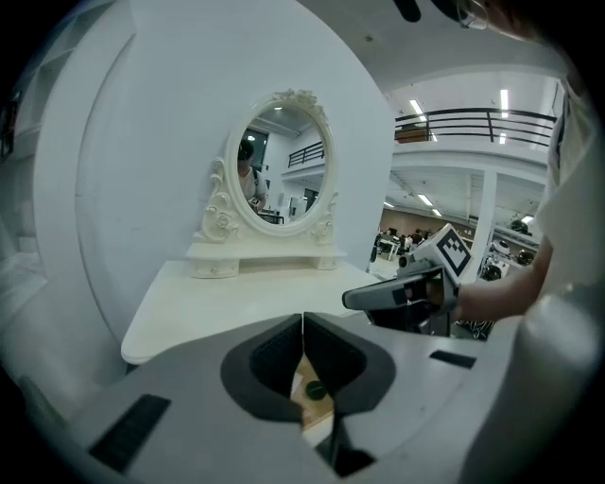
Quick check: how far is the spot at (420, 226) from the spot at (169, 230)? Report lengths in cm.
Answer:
623.3 cm
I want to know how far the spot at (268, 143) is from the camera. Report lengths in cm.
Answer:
55.6 cm
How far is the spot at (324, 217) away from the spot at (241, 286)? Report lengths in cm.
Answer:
54.7 cm
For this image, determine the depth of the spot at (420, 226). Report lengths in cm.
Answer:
429.9 cm
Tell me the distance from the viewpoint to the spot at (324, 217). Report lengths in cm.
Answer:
77.9 cm
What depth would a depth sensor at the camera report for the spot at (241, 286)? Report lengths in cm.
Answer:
45.6 cm
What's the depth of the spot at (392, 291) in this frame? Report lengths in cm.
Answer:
14.8 cm
